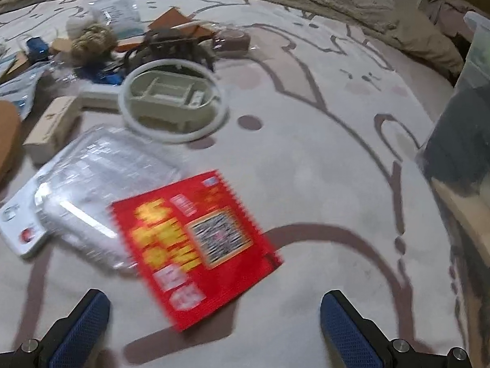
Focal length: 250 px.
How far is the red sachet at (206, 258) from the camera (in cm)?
12.0
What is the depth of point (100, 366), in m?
0.088
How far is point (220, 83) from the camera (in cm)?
21.4
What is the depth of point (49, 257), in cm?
11.0
